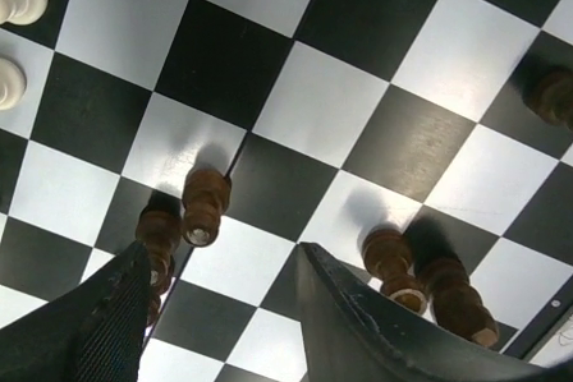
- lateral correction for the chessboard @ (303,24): Right 0.9 inches.
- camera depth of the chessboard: 6.3 inches.
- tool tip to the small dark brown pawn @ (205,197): 1.1 inches.
